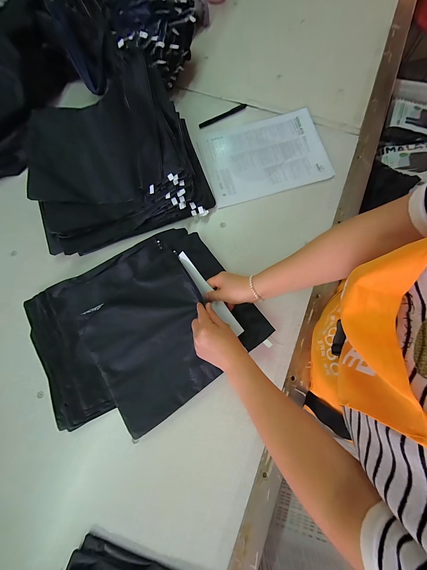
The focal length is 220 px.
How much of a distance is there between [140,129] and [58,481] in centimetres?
70.0

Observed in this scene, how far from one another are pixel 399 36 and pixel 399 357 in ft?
3.16

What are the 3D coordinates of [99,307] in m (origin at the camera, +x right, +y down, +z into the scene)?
(-0.248, 0.048, 0.481)

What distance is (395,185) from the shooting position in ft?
3.35

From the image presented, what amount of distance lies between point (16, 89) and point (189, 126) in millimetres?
420

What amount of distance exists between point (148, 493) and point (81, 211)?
1.964 feet

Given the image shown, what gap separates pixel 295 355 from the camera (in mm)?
458

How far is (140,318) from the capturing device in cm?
45.4

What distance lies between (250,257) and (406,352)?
33.8cm

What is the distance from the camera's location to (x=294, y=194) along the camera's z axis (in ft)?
1.75

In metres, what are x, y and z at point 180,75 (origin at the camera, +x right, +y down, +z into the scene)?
(-0.087, -0.551, 0.586)

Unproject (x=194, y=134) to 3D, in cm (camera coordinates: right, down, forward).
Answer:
(-5.0, -39.1, 57.7)

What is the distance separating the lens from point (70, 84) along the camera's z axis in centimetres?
65.0

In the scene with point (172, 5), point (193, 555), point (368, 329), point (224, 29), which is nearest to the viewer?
point (368, 329)

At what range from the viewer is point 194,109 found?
58.5 centimetres

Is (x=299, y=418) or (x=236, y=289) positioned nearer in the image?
(x=299, y=418)

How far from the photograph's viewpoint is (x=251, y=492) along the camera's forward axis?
407 mm

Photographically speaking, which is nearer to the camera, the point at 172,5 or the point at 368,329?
the point at 368,329

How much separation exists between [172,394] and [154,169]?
45.7 centimetres

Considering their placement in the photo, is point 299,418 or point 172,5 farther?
point 172,5

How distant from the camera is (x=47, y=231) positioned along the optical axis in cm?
49.3

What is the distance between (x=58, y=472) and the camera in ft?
1.36

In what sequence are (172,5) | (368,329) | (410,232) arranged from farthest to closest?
(172,5)
(410,232)
(368,329)
